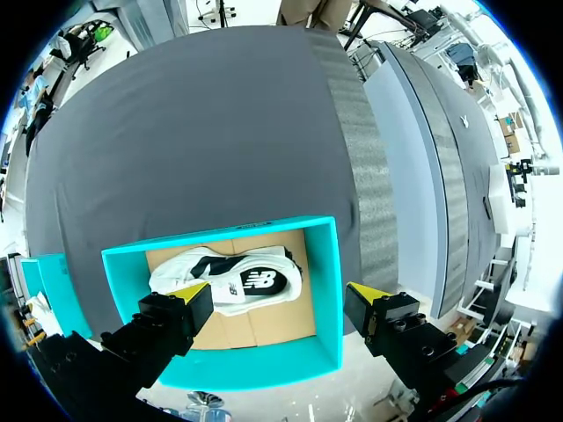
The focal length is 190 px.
Input: pixel (295, 267) further than 0.55 meters from cam
(yes/no)
Output: no
Input: How far is it from pixel (277, 345) over to pixel (295, 267)? Report lengths in metres. Roughly is fine. Digits only.
Output: 0.24
Input: camera to pixel (430, 173) distance pls
Report lengths in metres. Roughly is fine. Digits only.
Output: 0.53
Input: Using depth, how far is pixel (430, 173) from pixel (332, 356)? Report lengths in metres. Roughly is fine. Digits only.
Output: 0.69
Input: Tell me if pixel (259, 233) is beyond 0.3 meters from the camera. (yes/no)
Output: no
Input: Which is farther out, pixel (428, 236) or pixel (332, 356)?
Output: pixel (428, 236)
